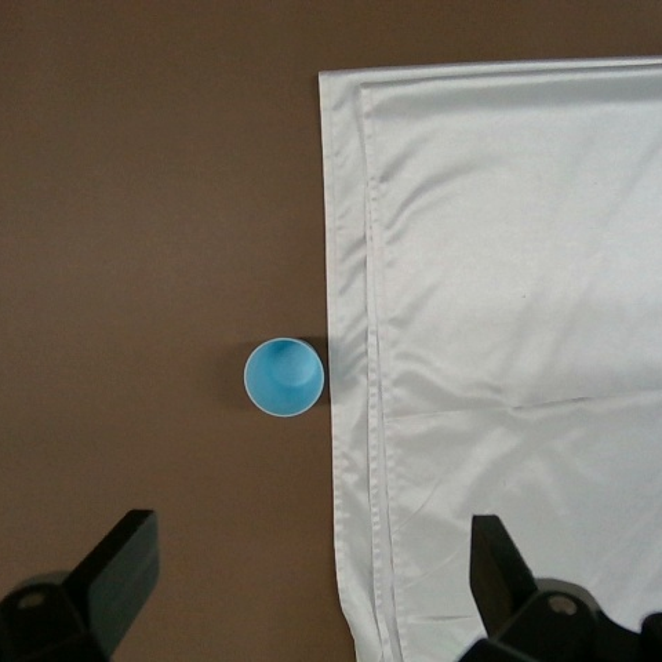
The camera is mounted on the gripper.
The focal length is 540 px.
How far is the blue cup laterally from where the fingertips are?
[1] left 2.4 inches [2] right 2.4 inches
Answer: [1] left 2.4 inches
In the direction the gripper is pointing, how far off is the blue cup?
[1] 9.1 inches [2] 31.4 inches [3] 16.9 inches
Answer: [3] 16.9 inches
